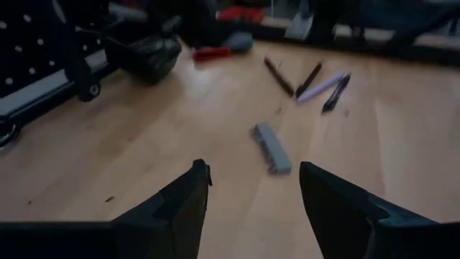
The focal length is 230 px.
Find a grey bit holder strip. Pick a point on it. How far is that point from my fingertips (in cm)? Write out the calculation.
Where the fingertips would meet: pixel (253, 172), depth ≈ 11.0 cm
Grey bit holder strip: pixel (277, 159), depth ≈ 27.4 cm
Forward = object depth − fingertip depth = 27.4 − 11.0 = 16.4 cm
Right of the fingertips ≈ 4.3 cm
Down from the fingertips ≈ 1.4 cm
Distance = √(forward² + right² + down²) = √(16.4² + 4.3² + 1.4²) = 17.0 cm
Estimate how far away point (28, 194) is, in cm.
24.5
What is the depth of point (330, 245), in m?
0.079
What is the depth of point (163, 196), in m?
0.070
